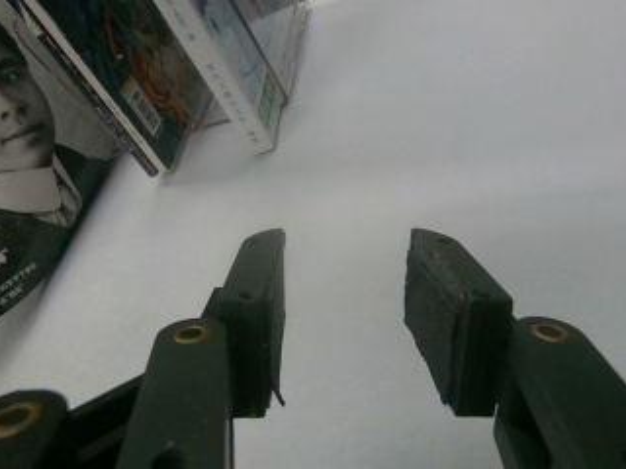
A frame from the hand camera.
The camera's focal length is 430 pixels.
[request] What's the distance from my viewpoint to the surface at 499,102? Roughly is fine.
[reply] About 230mm.
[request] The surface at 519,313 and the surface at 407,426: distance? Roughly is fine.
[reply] About 62mm.
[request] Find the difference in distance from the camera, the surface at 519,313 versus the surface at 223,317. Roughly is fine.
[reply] About 92mm.
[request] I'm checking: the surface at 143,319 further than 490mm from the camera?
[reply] No.
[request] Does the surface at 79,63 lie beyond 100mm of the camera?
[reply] Yes.
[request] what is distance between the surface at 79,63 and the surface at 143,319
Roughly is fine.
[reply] About 156mm.
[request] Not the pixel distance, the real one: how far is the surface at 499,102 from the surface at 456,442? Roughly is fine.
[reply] About 173mm.
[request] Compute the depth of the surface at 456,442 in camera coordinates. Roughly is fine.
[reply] About 150mm.
